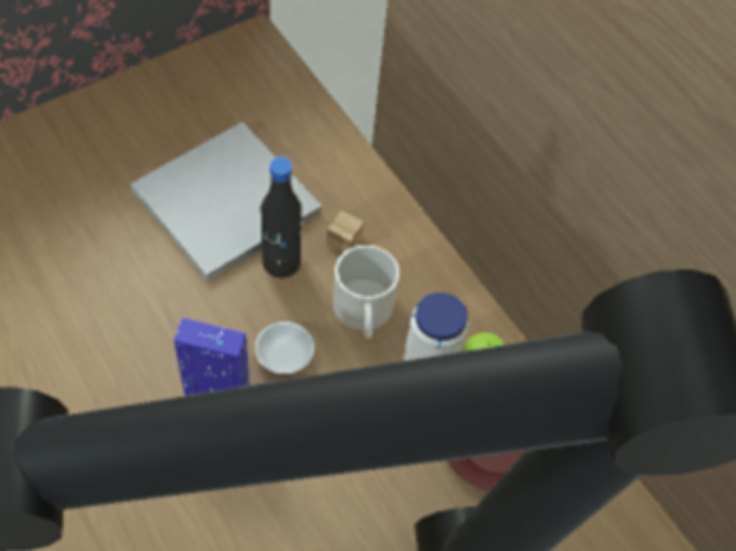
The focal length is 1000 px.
Question: how far point (637, 140) from the mug at (365, 280)
A: 80 cm
B: 46 cm
Answer: B: 46 cm

Question: What's the range from the camera to the box at (211, 357)?
A: 128 cm
B: 73 cm
Answer: A: 128 cm

Question: Compared with the jar at (437, 327), is point (571, 359) closer to the camera?
A: No
B: Yes
Answer: B: Yes

Question: Work out how far point (440, 492) is from the camera's viewpoint.
A: 66 cm
B: 579 cm
C: 136 cm
D: 281 cm
Answer: C: 136 cm

